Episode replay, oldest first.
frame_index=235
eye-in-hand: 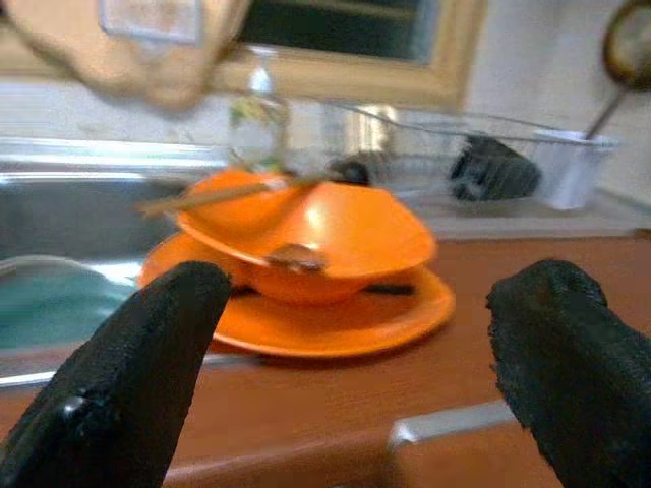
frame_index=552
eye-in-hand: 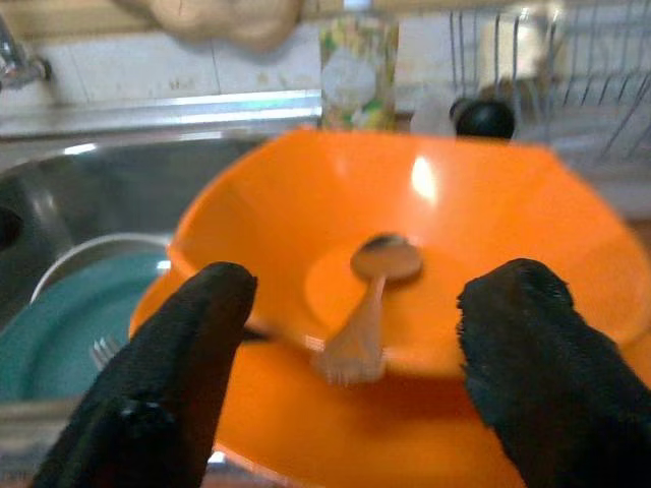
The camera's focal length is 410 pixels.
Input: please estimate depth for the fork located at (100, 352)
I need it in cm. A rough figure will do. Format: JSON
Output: {"estimate_cm": 38}
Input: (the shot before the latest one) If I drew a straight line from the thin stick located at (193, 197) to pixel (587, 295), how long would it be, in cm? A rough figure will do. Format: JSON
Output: {"estimate_cm": 26}
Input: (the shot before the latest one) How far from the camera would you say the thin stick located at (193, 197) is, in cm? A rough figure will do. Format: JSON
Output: {"estimate_cm": 29}
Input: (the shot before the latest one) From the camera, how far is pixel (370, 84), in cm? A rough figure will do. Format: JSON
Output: {"estimate_cm": 71}
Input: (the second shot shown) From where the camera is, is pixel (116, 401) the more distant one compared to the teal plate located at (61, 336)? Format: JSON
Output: {"estimate": false}
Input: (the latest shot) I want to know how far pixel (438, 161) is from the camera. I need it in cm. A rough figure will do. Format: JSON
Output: {"estimate_cm": 25}
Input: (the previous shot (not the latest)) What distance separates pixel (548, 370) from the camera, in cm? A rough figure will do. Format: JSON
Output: {"estimate_cm": 7}
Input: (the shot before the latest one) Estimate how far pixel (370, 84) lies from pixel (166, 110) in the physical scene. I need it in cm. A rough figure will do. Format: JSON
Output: {"estimate_cm": 34}
